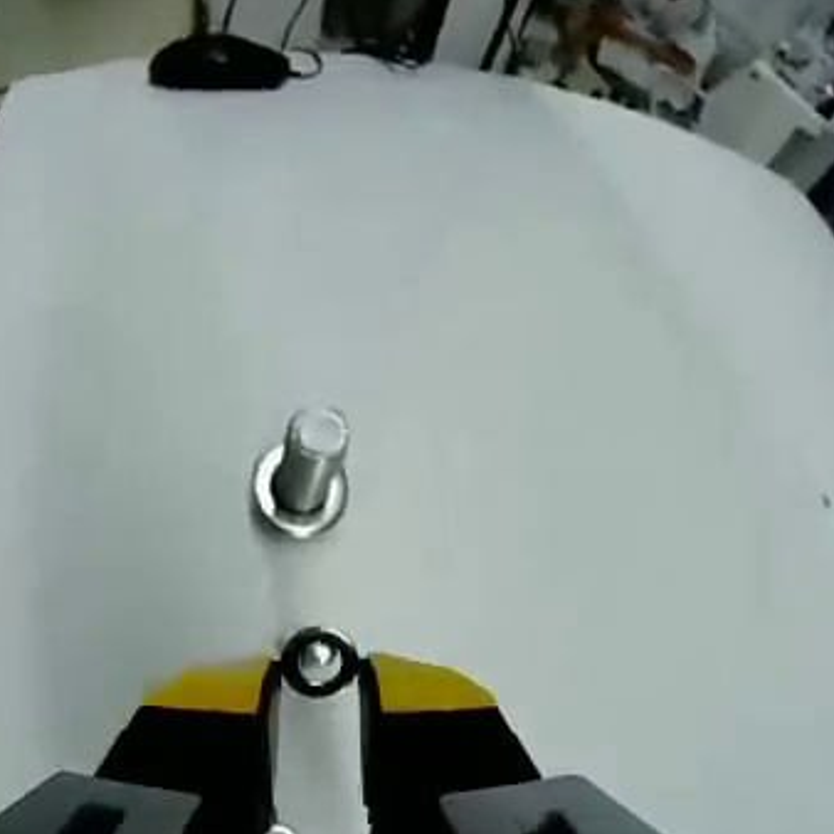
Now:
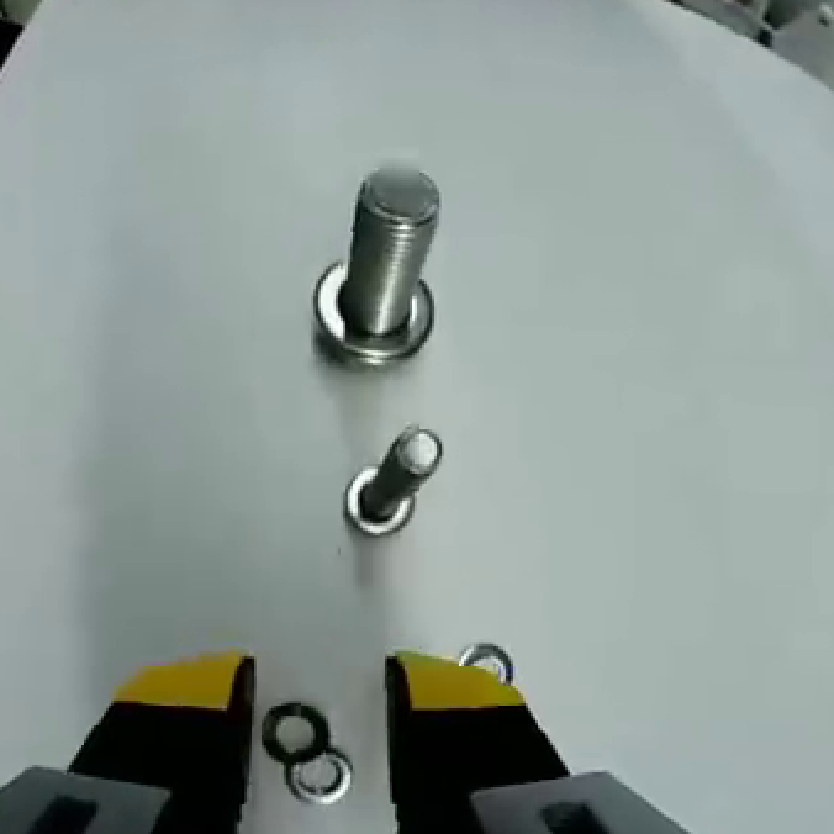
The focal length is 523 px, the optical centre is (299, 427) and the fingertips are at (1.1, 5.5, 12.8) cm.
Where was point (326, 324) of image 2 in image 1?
[260, 503]
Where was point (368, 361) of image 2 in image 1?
[295, 536]
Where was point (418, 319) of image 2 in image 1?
[337, 495]
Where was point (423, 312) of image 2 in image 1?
[341, 490]
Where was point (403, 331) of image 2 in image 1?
[325, 507]
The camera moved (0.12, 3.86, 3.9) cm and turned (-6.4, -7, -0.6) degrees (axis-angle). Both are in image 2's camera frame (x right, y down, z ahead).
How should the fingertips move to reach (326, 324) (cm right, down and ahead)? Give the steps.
Match in image 1: (260, 503)
Lens distortion: small
Corrected for the turn = (260, 503) rotated by (6.4, 7, 0.6) degrees = (324, 444)
Disparity in y = 444 - 324 = 120 px
Pixels from centre = 444 - 427 = 17 px
Depth = (focal length * move down - pixels from centre * move ahead) / disparity = (523 * 3.86 - 17 * 3.9) / 120 = (2018.78 - 66.3) / 120 = 1952.48 / 120 = 16.3 cm
Right of the camera = (x - centre x) * depth / focal length = (326 - 299) * 16.3 / 523 = 0.8 cm
Down from the camera = (y - centre y) * depth / focal length = (324 - 427) * 16.3 / 523 = -3.2 cm
From the fingertips = (right, down, depth) - fingertips = (0.8, -3.2, 16.3) - (1.1, 5.5, 12.8) = (-0.3, -8.7, 3.5) cm
Is that point where the fingertips would close? no
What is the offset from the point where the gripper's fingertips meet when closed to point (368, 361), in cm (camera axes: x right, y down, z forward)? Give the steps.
Match in image 1: (295, 536)
Lens distortion: small
Corrected for the turn = (295, 536) rotated by (6.4, 7, 0.6) degrees = (358, 477)
Disparity in y = 477 - 361 = 116 px
Pixels from centre = 477 - 427 = 50 px
Depth = (focal length * move down - pixels from centre * move ahead) / disparity = (523 * 3.86 - 50 * 3.9) / 116 = (2018.78 - 195) / 116 = 1823.78 / 116 = 15.7 cm
Right of the camera = (x - centre x) * depth / focal length = (368 - 299) * 15.7 / 523 = 2.1 cm
Down from the camera = (y - centre y) * depth / focal length = (361 - 427) * 15.7 / 523 = -2.0 cm
From the fingertips = (right, down, depth) - fingertips = (2.1, -2.0, 15.7) - (1.1, 5.5, 12.8) = (1.0, -7.5, 2.9) cm
Is that point where the fingertips would close? no
